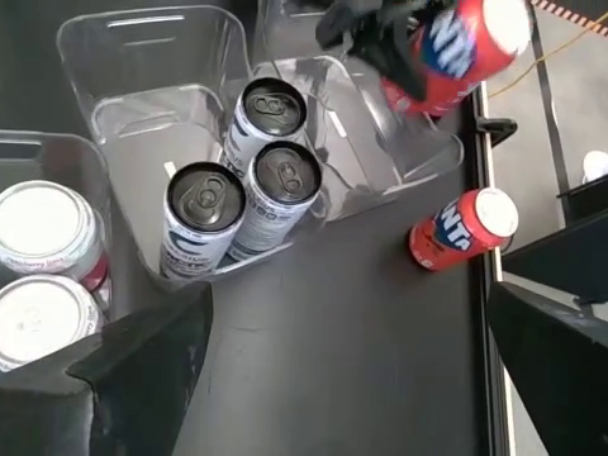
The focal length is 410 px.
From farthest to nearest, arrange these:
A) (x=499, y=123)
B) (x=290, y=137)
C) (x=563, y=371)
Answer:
1. (x=499, y=123)
2. (x=290, y=137)
3. (x=563, y=371)

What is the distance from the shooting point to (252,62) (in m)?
0.525

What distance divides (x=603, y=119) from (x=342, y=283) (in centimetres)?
249.9

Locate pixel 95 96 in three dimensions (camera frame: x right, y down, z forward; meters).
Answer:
(-0.220, -0.139, 0.436)

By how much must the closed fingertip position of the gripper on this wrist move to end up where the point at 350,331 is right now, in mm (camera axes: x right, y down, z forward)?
(39, 97, 351)

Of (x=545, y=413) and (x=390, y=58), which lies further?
(x=390, y=58)

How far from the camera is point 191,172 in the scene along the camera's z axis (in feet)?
0.926

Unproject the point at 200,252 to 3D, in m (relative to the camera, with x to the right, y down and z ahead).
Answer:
(-0.073, 0.018, 0.293)

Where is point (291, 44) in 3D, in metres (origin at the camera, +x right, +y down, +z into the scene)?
(-0.015, -0.238, 0.533)

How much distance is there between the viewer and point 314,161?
32.0 centimetres

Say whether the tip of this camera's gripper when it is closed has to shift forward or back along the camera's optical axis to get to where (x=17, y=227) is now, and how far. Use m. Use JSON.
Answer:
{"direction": "forward", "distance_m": 0.161}

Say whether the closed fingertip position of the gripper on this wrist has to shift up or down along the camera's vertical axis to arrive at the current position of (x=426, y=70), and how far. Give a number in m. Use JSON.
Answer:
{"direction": "up", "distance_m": 0.158}

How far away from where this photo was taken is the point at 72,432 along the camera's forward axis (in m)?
0.055

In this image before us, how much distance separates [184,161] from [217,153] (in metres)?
0.039

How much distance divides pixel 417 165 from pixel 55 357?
0.559 m

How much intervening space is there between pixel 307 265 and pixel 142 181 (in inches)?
7.86

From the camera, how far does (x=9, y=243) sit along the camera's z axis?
265 mm

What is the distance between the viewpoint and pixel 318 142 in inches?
20.83

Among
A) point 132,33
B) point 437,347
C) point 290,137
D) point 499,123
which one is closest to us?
point 290,137

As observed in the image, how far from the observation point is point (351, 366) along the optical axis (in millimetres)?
447

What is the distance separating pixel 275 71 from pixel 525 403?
0.509m

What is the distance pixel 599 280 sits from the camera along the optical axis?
1.493 meters

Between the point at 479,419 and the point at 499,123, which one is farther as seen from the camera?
the point at 499,123

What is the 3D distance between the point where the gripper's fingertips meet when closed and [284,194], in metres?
0.199

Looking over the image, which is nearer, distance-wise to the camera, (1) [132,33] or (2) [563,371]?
(2) [563,371]

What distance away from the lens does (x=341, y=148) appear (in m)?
0.539

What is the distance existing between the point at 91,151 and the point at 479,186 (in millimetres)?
485
